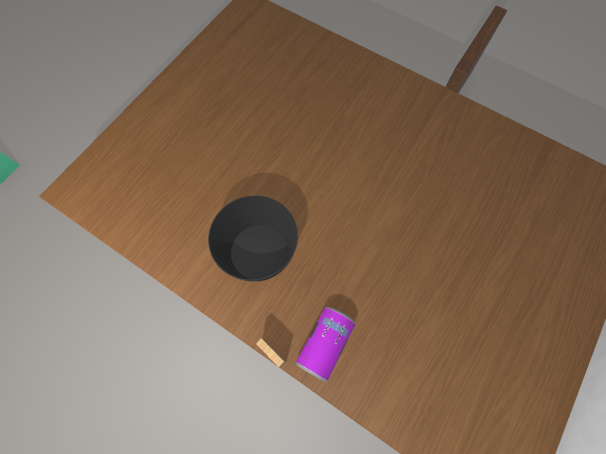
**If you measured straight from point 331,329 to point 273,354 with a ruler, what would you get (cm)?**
11.5

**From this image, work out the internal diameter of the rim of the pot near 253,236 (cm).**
16.3

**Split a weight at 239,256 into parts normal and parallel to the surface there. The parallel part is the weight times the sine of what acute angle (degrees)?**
0

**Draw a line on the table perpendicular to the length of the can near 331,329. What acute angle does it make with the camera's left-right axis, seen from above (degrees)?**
29

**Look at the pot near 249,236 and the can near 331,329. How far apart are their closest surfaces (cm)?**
10.9

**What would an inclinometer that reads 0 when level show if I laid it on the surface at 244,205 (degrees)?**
80

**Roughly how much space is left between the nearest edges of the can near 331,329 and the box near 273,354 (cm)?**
1.9

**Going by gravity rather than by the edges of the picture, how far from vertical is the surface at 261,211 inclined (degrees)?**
12

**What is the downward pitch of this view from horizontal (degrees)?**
70

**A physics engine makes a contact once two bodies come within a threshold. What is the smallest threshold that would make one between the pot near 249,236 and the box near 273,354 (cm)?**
10.0

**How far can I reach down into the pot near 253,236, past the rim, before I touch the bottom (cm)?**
10.4

